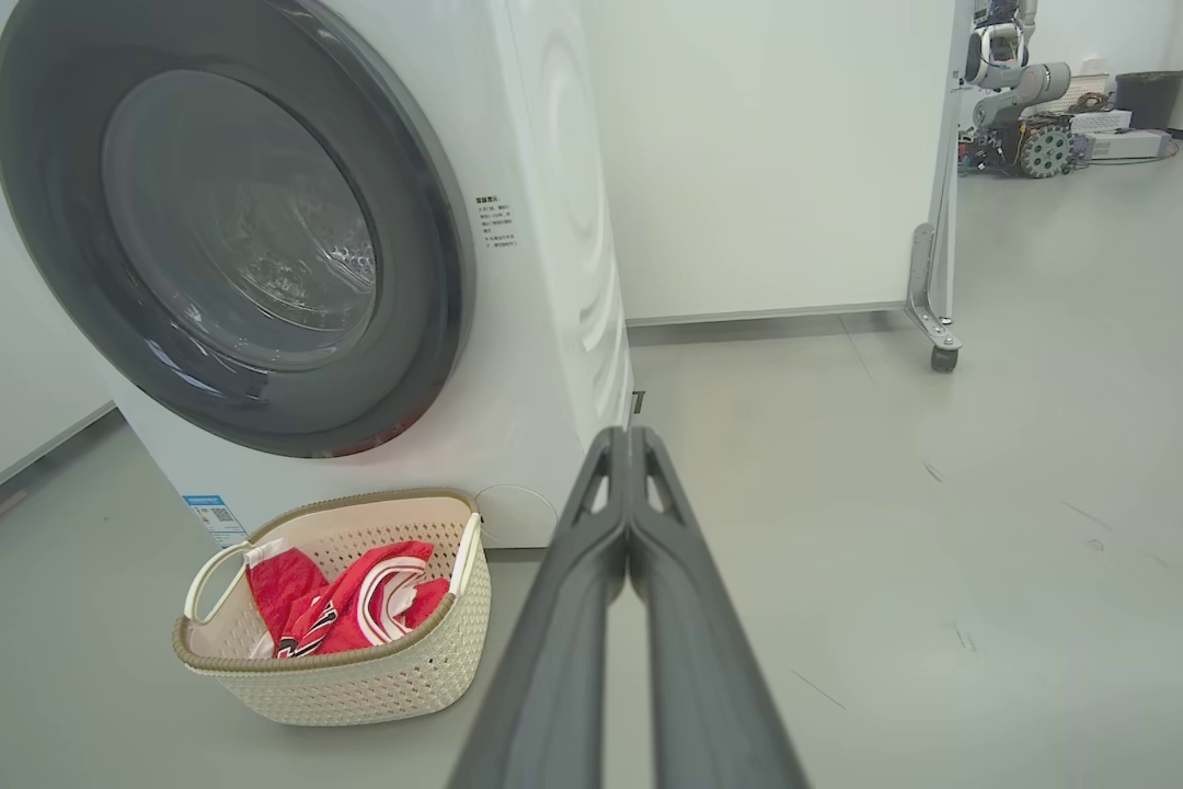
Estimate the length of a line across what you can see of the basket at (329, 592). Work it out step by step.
Physical size ≈ 25.8 cm
Opposite edges: (321, 503), (341, 724)
Size in the image = √((341 − 321)² + (724 − 503)²) = 222 px
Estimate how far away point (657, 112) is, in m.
0.959
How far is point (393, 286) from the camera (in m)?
0.500
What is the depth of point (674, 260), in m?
1.087
